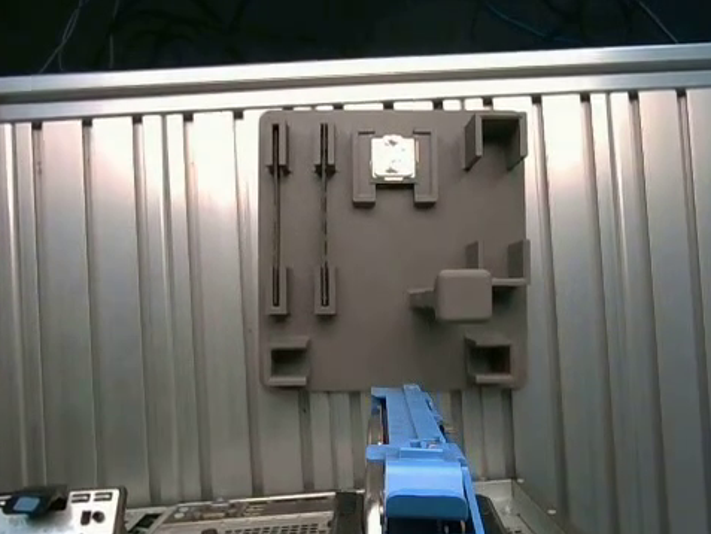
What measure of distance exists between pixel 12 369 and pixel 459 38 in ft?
3.774

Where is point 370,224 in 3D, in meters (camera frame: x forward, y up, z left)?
(0.457, 0.032, -0.012)

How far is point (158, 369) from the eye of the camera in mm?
458

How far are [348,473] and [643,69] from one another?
15.81 inches

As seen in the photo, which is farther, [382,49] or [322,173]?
[382,49]

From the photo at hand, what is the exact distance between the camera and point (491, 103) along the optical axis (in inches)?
18.75

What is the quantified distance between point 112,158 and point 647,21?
4.191ft

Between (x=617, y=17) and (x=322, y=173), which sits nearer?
(x=322, y=173)

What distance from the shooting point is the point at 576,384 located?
0.456 m

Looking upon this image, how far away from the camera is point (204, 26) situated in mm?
1318

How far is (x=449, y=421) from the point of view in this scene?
17.78 inches

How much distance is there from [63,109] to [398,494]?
0.465m

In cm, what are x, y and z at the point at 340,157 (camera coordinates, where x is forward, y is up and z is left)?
(45.8, 8.4, 1.1)

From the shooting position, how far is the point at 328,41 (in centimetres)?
131.4

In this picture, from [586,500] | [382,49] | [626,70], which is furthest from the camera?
[382,49]

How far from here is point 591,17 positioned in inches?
51.78

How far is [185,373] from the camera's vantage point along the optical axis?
458 millimetres

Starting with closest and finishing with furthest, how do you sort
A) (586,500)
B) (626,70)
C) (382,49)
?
(586,500) → (626,70) → (382,49)

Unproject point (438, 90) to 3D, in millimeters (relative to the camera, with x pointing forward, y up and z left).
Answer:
(473, 140, -67)

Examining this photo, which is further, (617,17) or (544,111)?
(617,17)

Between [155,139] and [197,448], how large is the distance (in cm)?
24.4

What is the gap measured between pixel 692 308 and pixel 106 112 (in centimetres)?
48.9

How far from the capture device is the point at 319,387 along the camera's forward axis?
1.475 feet
